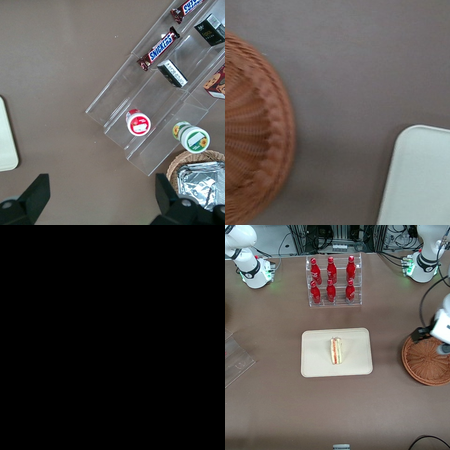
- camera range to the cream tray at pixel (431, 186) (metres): 0.566
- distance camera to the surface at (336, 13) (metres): 0.521
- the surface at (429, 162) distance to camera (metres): 0.560
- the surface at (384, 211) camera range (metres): 0.562
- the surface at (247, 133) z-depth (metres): 0.512
